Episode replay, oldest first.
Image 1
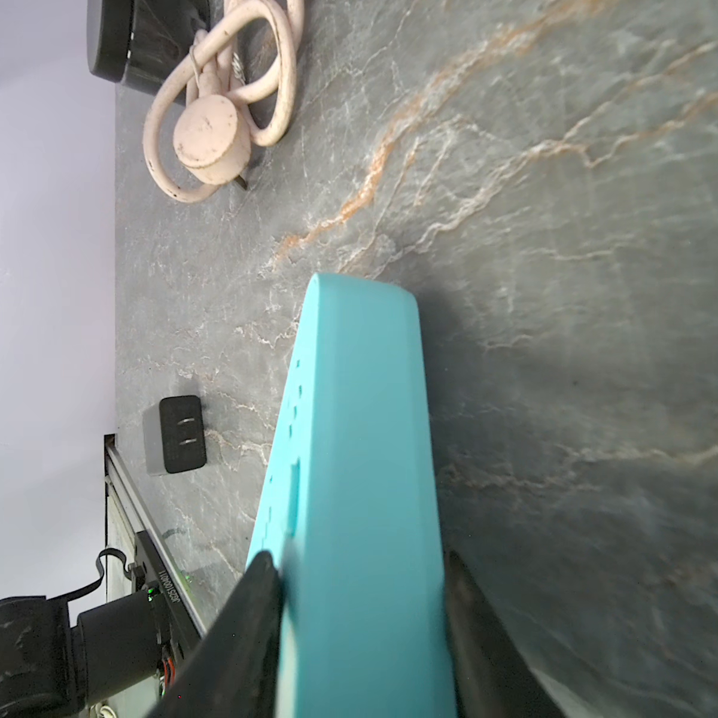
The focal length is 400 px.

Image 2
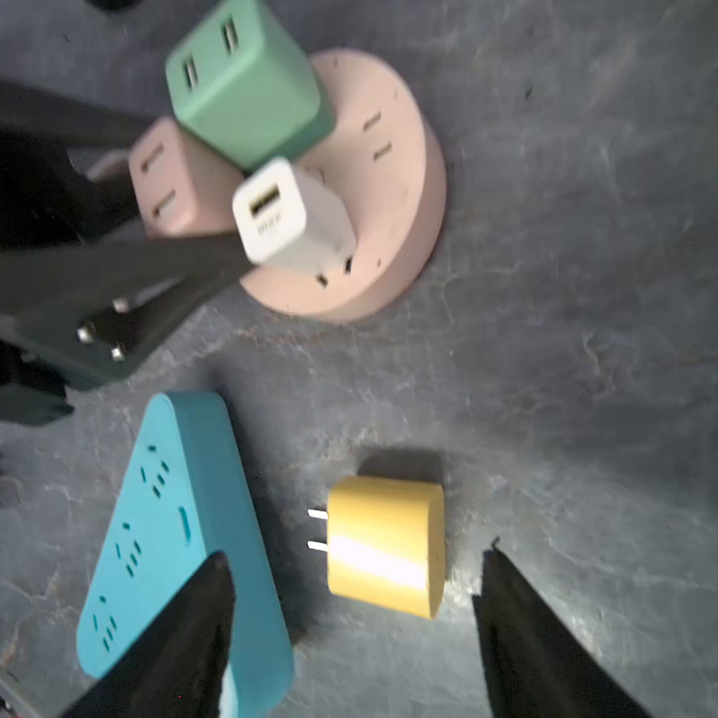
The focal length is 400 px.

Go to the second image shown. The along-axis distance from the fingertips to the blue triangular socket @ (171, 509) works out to 6.9 cm.
